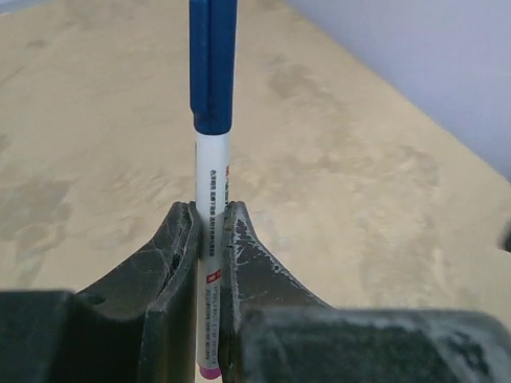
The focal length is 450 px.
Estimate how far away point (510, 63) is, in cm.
60.7
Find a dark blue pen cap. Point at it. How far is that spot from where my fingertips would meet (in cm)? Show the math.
Where the fingertips would meet: pixel (215, 209), depth: about 14.8 cm
Dark blue pen cap: pixel (210, 3), depth: about 10.9 cm
Ahead = object depth - fingertip depth = 10.9 - 14.8 = -3.9 cm
Right of the fingertips: about 0.1 cm
Down from the fingertips: about -5.6 cm
Distance = sqrt(ahead^2 + right^2 + down^2) = sqrt((-3.9)^2 + 0.1^2 + (-5.6)^2) = 6.8 cm
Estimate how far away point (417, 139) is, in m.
0.648
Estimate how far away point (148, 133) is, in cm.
52.5
